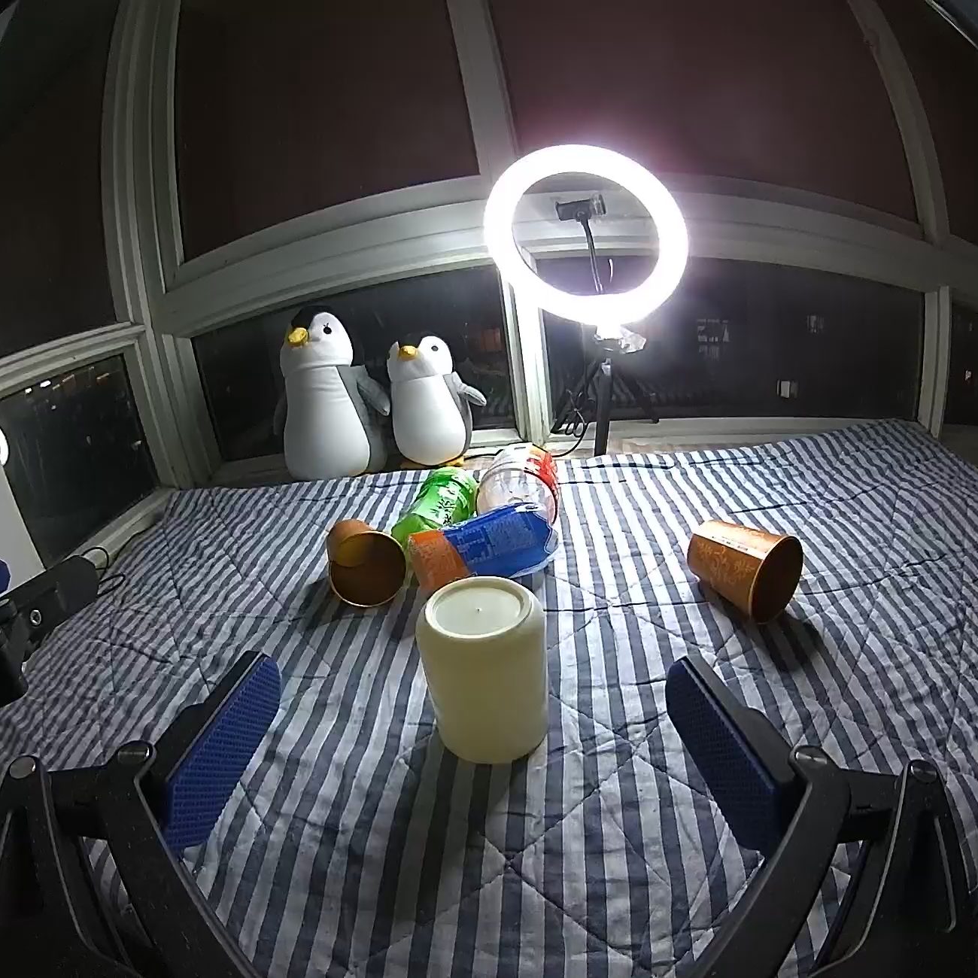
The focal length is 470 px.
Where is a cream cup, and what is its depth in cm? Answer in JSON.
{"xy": [484, 670], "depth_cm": 22.7}
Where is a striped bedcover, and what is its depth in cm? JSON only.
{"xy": [618, 828], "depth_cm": 20.2}
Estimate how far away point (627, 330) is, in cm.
63.7
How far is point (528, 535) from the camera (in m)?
0.40
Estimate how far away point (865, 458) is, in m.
0.49
